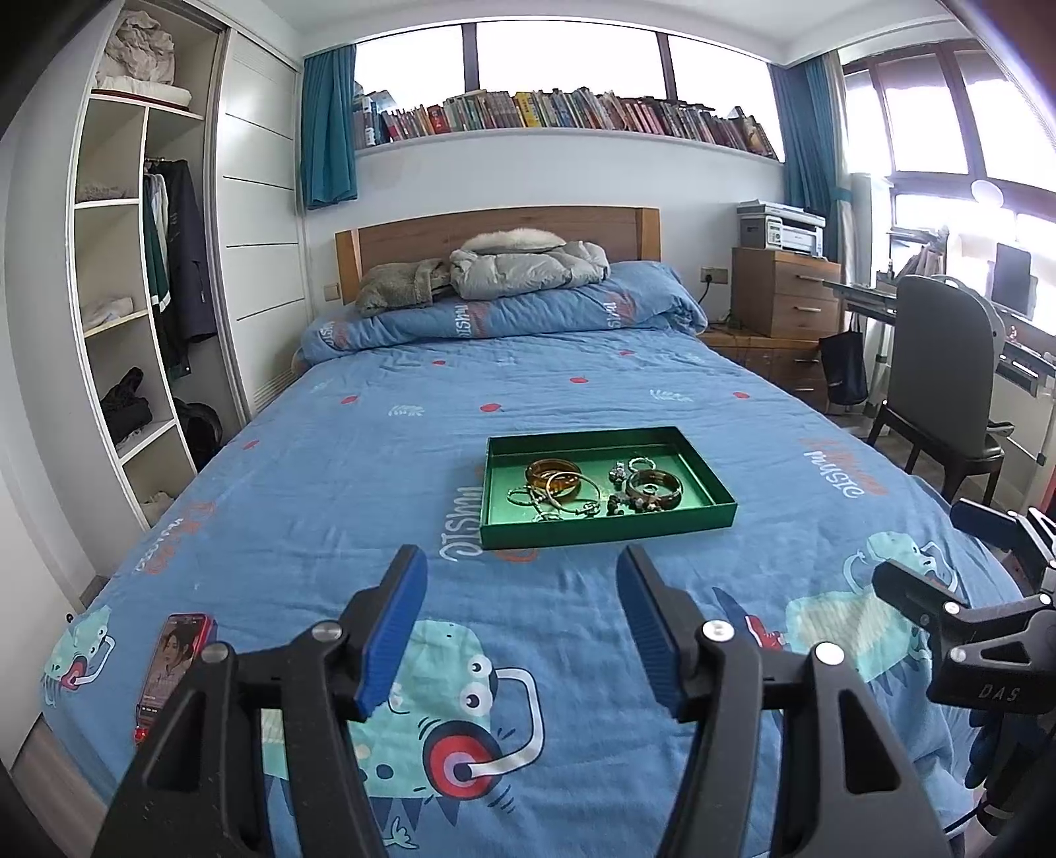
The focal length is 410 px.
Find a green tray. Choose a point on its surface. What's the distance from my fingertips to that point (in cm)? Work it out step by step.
Where the fingertips would meet: pixel (521, 550), depth ~ 13.1 cm
Green tray: pixel (507, 525), depth ~ 42.6 cm
Forward = object depth - fingertip depth = 42.6 - 13.1 = 29.5 cm
Right of the fingertips ~ -1.5 cm
Down from the fingertips ~ 5.1 cm
Straight-line distance = sqrt(forward**2 + right**2 + down**2) = sqrt(29.5**2 + (-1.5)**2 + 5.1**2) = 30.0 cm
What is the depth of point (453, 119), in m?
1.49
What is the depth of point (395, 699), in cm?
28.4
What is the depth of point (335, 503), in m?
0.54
